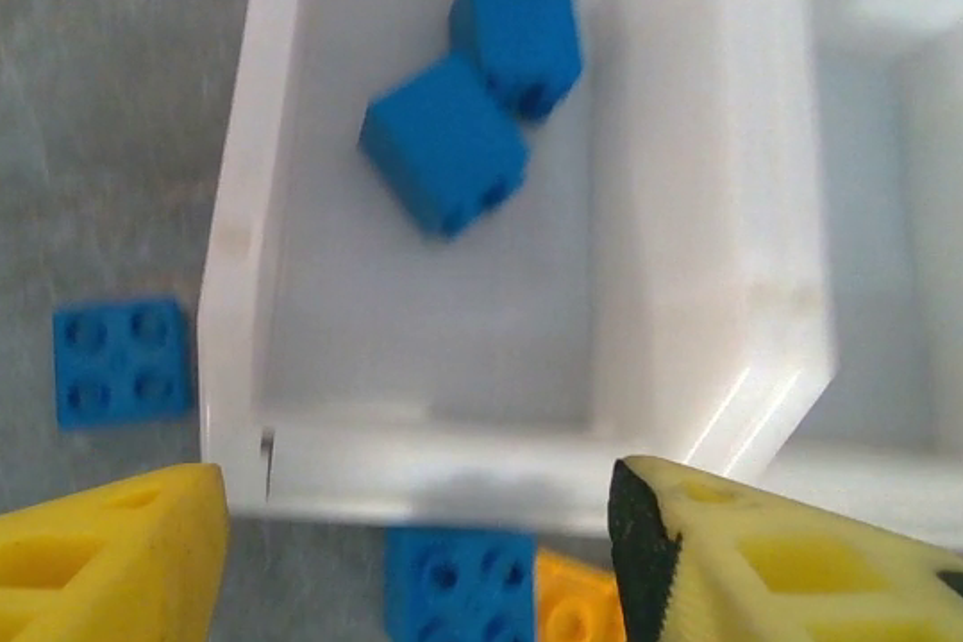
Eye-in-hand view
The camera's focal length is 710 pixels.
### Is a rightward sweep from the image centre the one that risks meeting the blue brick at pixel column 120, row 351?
no

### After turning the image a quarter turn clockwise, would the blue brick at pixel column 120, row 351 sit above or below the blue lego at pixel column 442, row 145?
above

